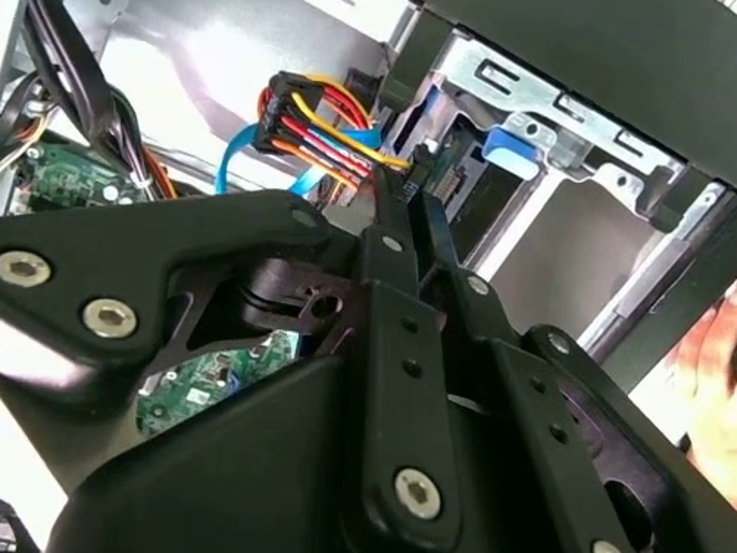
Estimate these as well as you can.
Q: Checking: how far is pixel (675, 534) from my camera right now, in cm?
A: 8.8 cm.
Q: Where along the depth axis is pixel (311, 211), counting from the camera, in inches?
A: 4.6 in.
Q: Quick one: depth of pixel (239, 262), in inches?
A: 3.9 in.
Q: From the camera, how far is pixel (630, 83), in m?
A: 0.152 m.
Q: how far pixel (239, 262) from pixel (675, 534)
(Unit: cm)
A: 7.9 cm.
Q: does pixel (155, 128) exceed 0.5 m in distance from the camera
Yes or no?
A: No.
